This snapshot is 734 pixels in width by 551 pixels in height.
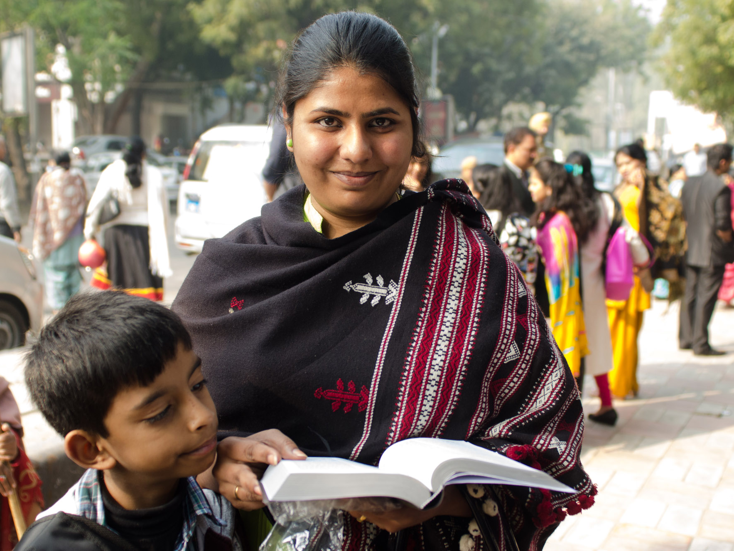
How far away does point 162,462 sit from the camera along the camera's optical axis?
1228mm

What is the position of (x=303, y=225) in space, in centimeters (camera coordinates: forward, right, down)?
(148, -13, -10)

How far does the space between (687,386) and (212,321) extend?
513 cm

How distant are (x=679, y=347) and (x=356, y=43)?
6.25m

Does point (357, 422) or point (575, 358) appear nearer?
point (357, 422)

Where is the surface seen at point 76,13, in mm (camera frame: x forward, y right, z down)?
(19117, -7620, -6867)

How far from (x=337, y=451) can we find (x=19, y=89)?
10.6m

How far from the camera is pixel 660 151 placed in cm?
2924

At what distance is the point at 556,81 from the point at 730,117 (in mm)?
19686

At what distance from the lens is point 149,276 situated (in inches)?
230

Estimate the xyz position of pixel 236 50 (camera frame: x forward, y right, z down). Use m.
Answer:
(23.00, -4.12, -7.08)

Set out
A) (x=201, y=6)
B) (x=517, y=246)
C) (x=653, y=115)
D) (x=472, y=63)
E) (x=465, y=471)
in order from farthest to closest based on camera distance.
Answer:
(x=472, y=63) > (x=653, y=115) > (x=201, y=6) > (x=517, y=246) > (x=465, y=471)

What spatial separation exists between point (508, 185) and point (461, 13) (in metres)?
23.2

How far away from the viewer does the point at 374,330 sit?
1.38 m

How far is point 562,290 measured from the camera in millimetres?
4234

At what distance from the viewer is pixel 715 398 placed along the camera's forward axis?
17.7 ft

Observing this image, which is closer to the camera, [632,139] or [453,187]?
[453,187]

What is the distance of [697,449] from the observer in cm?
441

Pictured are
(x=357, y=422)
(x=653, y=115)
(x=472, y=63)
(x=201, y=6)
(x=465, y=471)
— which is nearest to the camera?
(x=465, y=471)

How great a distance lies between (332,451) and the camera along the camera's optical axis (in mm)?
1338

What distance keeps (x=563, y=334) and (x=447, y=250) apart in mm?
2981

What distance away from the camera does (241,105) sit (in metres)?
27.2

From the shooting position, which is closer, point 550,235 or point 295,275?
point 295,275
